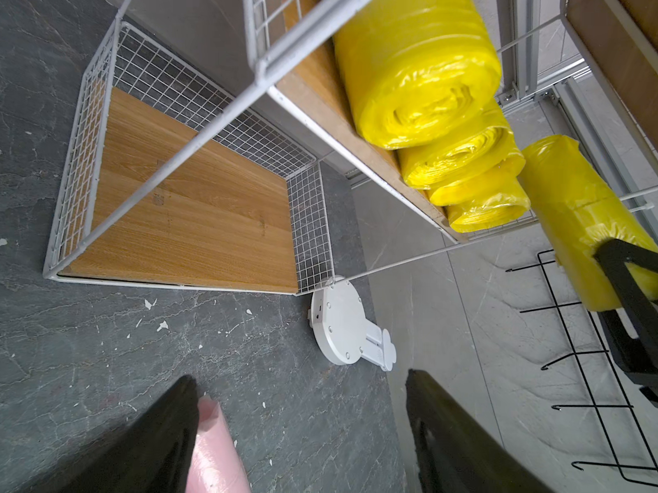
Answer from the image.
the pink roll at column 215, row 456 above/below tool axis (wrist cam) = 17.2 centimetres down.
the pink roll at column 215, row 456 side relative to gripper (left/right) = Left.
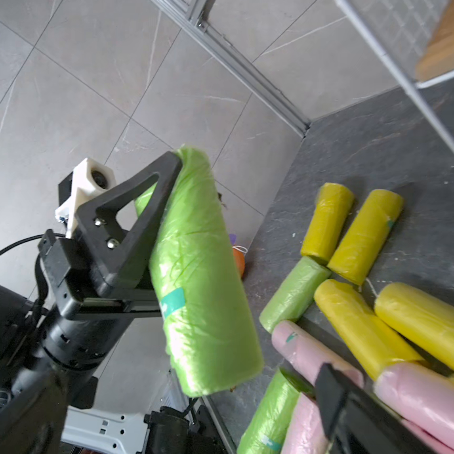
the held green roll above/below tool axis (wrist cam) = 0.8 centimetres up.
